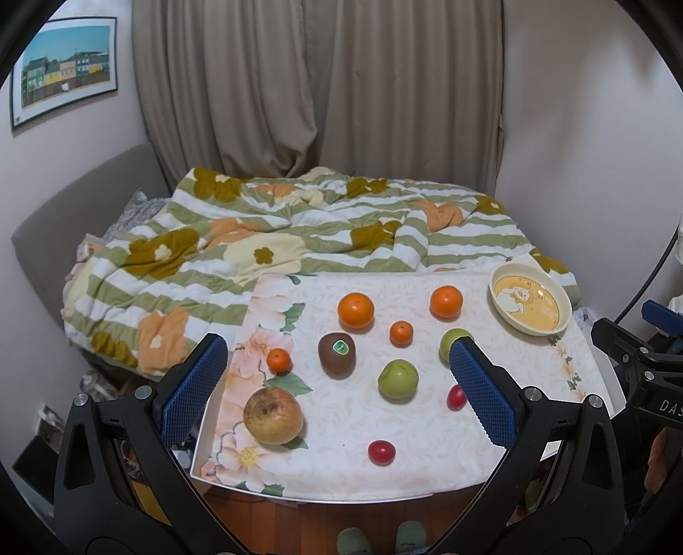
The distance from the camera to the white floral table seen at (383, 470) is 235 millimeters.
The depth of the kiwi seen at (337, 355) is 336 millimeters.
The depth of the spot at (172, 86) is 1013 millimeters.
